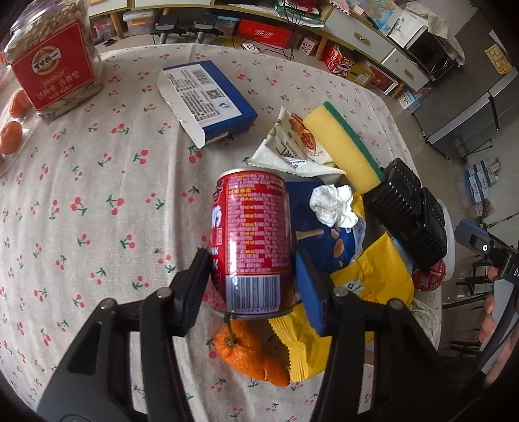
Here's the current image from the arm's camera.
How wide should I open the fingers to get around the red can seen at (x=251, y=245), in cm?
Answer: approximately 4.6 centimetres
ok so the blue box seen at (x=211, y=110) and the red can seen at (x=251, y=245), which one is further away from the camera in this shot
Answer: the blue box
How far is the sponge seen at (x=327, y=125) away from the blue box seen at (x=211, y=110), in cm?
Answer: approximately 9.6 centimetres
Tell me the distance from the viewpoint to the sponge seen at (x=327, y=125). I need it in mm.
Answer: approximately 151 millimetres
